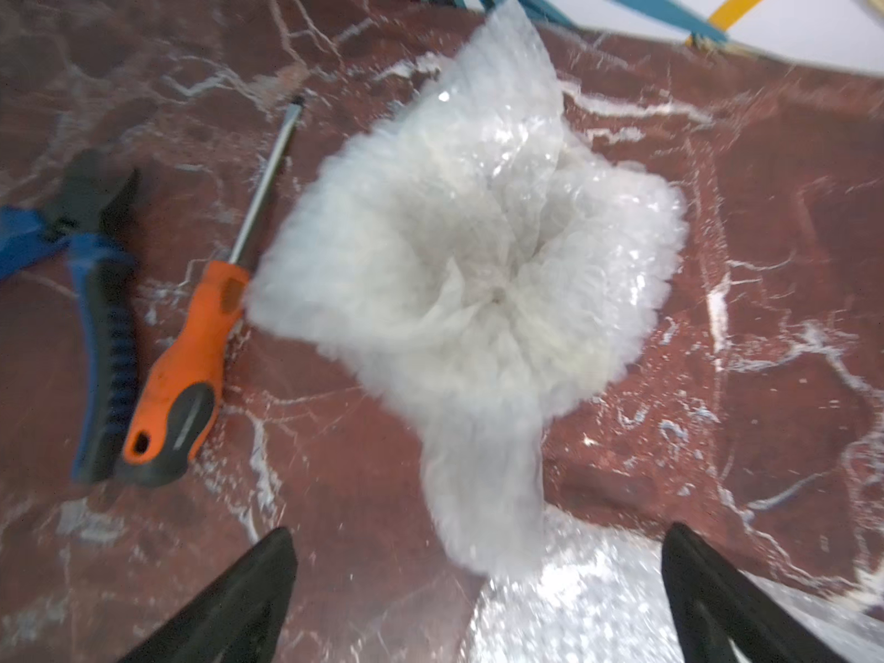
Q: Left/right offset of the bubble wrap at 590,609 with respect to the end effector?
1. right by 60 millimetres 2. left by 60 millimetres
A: 1.
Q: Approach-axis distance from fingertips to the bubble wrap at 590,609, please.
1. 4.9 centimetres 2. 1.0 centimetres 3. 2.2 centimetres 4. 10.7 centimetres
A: 1.
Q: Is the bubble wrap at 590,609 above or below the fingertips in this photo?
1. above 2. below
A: 2.
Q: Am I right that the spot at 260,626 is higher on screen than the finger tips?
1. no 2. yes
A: 1.
